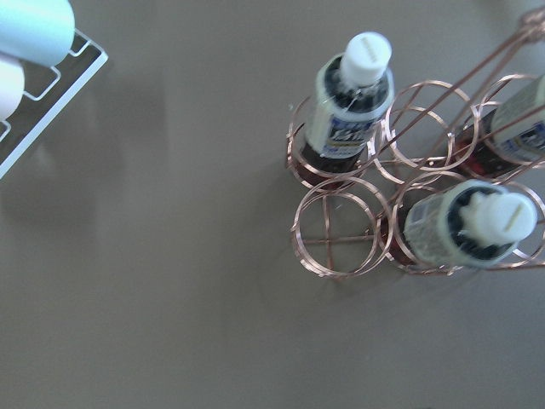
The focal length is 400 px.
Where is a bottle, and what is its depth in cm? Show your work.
Position in the image: (472, 225)
Edges: (469, 266), (471, 180)
Size in pixels = √((471 - 469)² + (266 - 180)²) = 86 px
Actual size ≈ 6.3 cm
Depth = focal length · actual size / size in pixels = 400 · 6.3 / 86 = 29.3 cm
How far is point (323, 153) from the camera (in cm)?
35.7
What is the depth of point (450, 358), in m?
0.428
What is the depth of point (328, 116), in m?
0.304
